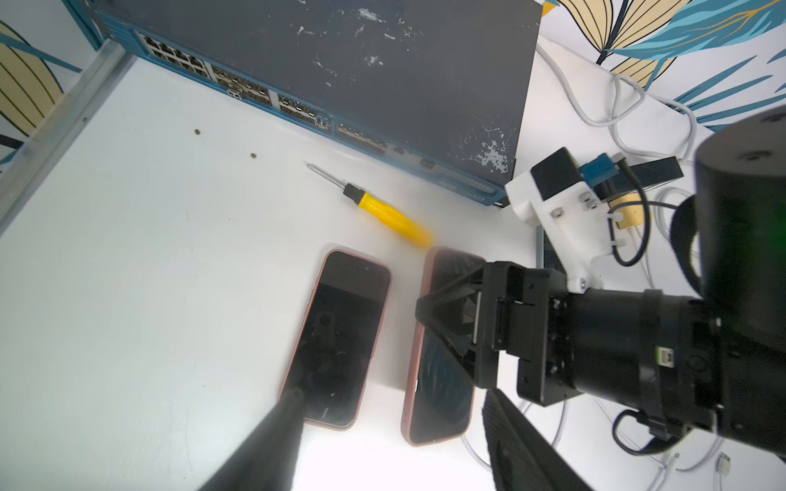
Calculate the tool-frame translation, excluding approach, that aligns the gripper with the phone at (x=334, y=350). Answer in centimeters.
left 5.5 cm; down 11.4 cm
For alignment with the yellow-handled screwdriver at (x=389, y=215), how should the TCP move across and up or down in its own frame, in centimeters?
left 0.3 cm; down 2.2 cm
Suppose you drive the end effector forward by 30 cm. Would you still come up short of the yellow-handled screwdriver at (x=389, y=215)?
no
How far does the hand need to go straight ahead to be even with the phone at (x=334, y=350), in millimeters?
128 mm
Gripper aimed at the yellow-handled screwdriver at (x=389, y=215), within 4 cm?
yes
